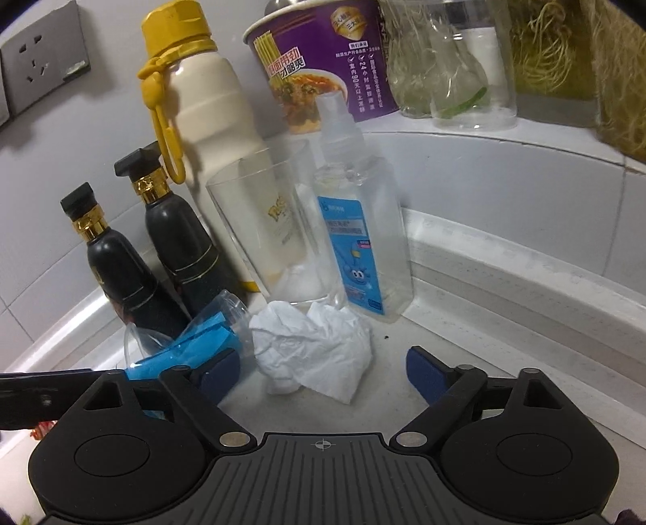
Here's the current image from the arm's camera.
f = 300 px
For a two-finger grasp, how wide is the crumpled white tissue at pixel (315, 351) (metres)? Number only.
0.068
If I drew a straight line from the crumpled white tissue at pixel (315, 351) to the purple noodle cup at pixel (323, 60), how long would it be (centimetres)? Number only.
19.4
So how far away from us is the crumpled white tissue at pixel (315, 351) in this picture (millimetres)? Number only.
153
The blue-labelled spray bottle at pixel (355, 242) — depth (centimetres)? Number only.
16.3
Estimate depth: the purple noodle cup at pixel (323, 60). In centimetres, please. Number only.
17.3
